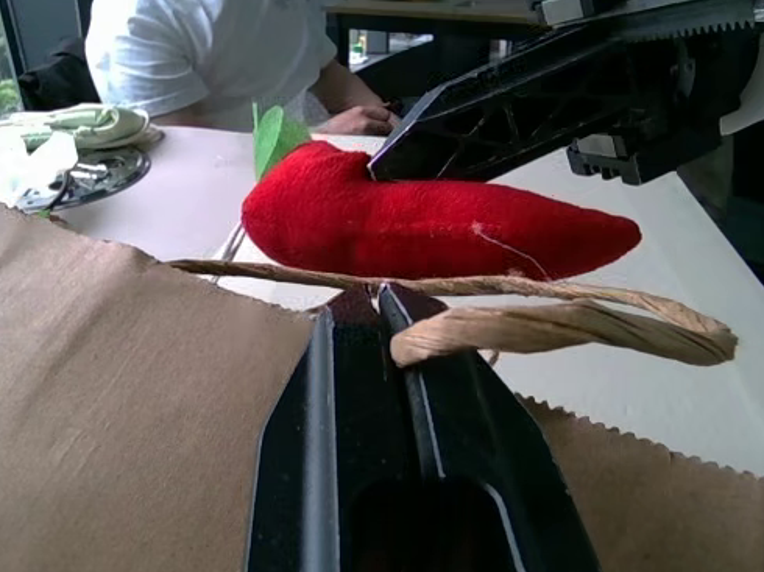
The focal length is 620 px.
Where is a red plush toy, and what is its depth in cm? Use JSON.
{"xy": [318, 215], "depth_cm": 14.5}
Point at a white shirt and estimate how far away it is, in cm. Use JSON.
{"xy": [214, 30], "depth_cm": 92.4}
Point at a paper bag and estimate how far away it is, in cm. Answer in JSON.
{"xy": [52, 399], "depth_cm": 10.5}
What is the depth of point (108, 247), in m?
0.125
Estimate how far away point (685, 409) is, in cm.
29.4
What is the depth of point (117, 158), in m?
0.638
